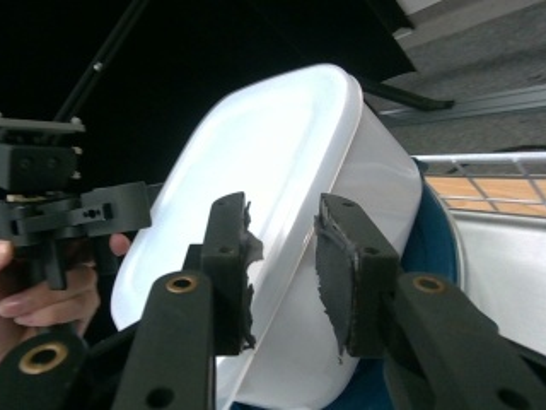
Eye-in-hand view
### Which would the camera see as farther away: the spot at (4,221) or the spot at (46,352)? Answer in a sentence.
The spot at (4,221) is farther.

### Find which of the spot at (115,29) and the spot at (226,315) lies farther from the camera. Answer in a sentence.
It would be the spot at (115,29).

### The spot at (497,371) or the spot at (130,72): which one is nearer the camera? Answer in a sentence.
The spot at (497,371) is closest.

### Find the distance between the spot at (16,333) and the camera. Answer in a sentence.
It's roughly 24.5 cm from the lens.

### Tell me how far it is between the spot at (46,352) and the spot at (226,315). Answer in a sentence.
That's roughly 3.6 cm.

